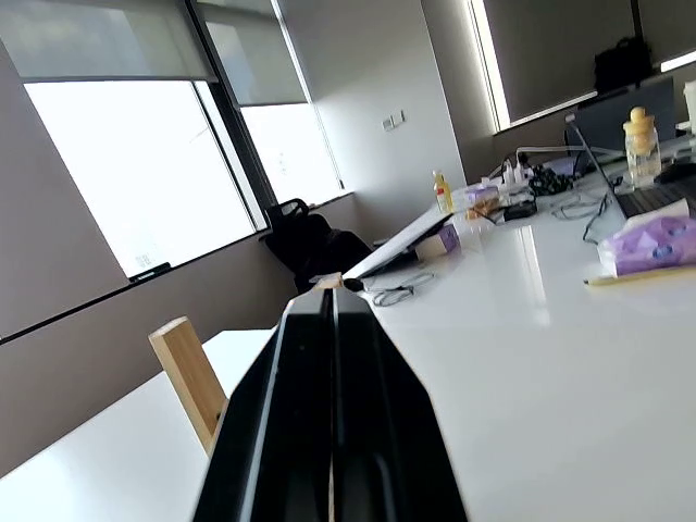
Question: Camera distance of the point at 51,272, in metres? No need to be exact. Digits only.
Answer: 1.3

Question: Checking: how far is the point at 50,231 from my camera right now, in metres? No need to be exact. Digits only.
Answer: 1.3

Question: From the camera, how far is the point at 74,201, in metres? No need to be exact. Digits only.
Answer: 1.3

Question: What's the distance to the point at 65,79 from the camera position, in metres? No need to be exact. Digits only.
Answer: 1.4

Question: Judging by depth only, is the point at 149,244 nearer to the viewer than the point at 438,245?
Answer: no

